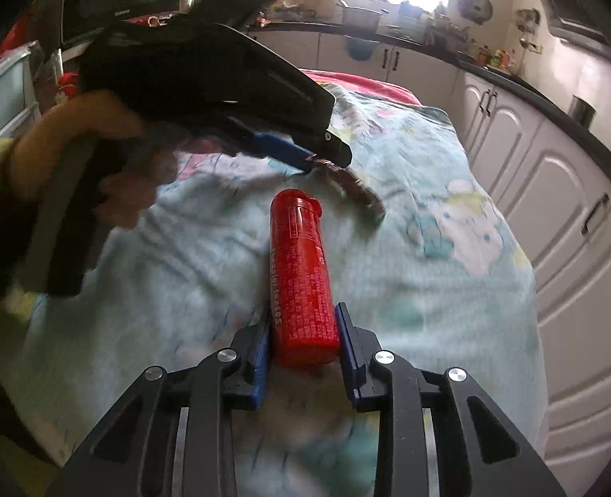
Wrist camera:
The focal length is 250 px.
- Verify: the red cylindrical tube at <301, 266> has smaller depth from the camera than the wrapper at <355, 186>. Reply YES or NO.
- YES
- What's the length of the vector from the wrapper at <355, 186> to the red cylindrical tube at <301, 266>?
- 9.3 centimetres
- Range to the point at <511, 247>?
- 16.2 centimetres
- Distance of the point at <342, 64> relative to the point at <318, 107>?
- 144.1 centimetres
